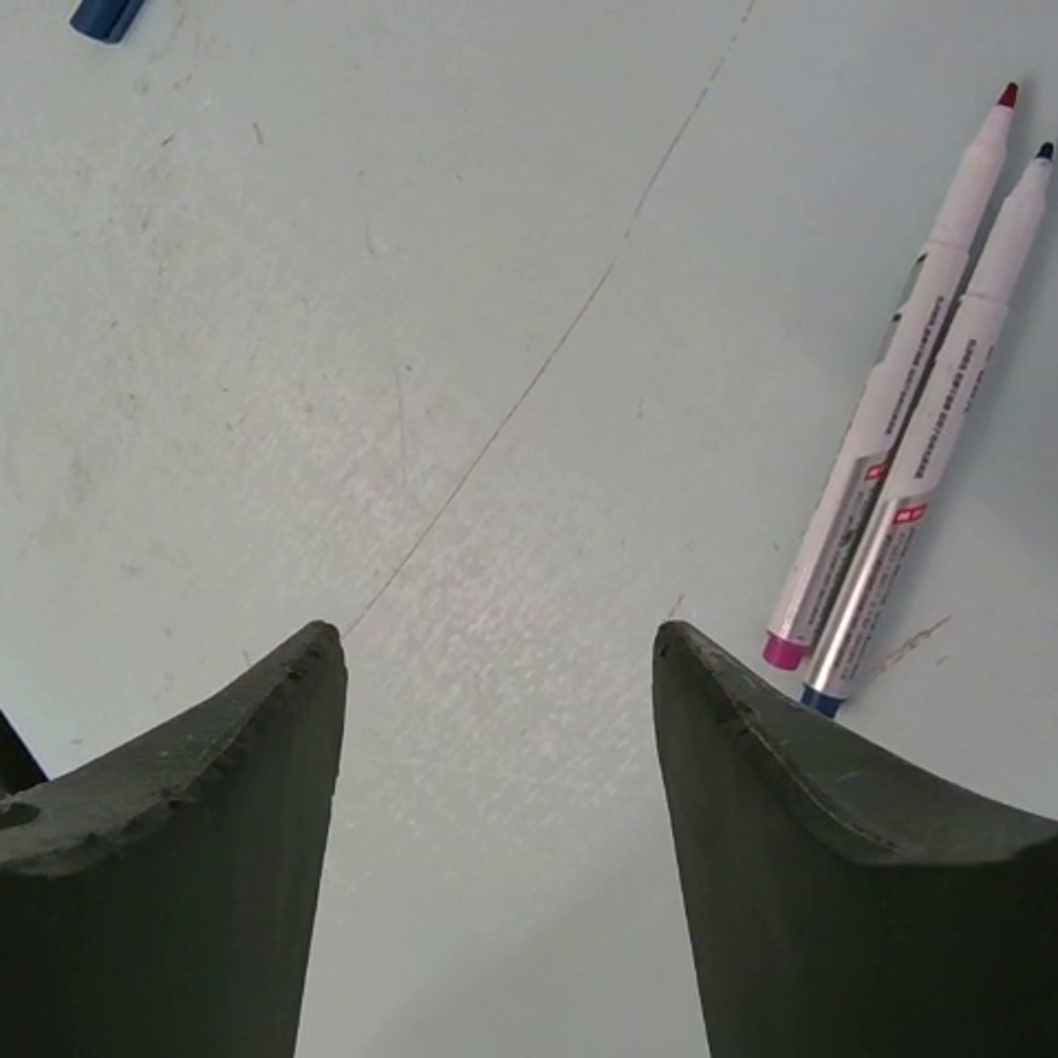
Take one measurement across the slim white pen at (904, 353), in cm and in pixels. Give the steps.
Actual span ≈ 13.3 cm
Endpoints: (780, 666), (1012, 84)
Span in the image = √((1012 − 780)² + (666 − 84)²) = 627 px
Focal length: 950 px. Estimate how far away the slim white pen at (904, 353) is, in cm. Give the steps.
Depth = focal length × actual span ÷ span in the image = 950 × 13.3 ÷ 627 = 20.2 cm
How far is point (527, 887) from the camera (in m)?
0.27
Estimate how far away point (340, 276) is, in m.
0.28
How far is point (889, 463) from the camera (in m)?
0.21
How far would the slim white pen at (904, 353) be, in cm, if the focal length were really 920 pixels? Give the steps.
Depth = focal length × actual span ÷ span in the image = 920 × 13.3 ÷ 627 = 19.5 cm
